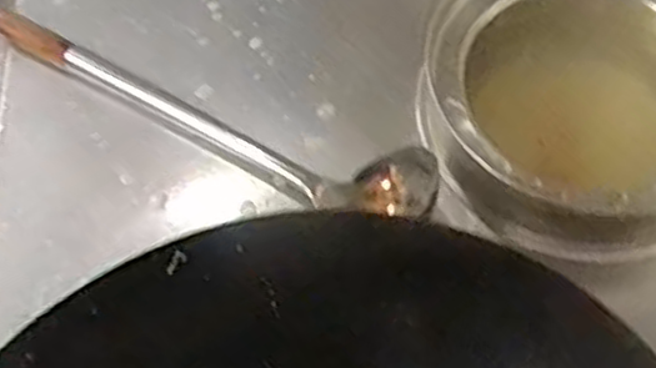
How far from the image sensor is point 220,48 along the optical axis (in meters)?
0.929

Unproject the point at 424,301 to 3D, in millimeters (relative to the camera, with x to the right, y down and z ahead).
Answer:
(65, 79, 596)

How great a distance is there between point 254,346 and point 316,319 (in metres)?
0.045

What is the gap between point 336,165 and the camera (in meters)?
0.836

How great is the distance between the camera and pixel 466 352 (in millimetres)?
598

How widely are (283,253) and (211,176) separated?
1.005 ft

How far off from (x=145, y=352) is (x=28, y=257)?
0.994ft

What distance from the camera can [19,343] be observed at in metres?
0.530

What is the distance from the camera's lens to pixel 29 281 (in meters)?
0.823

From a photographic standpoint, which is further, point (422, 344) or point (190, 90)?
point (190, 90)

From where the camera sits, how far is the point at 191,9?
3.125ft

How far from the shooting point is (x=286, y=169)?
32.60 inches

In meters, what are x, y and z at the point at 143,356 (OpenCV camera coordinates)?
(-0.117, 0.109, 0.573)

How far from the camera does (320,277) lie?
0.596m

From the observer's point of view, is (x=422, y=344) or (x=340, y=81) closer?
(x=422, y=344)

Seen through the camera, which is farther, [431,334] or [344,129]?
[344,129]

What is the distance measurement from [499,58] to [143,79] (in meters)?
0.360

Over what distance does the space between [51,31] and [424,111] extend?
38.9 centimetres

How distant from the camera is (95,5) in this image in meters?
0.954

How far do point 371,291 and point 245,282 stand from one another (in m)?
0.084

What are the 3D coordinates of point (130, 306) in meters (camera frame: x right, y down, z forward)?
(-0.122, 0.076, 0.563)
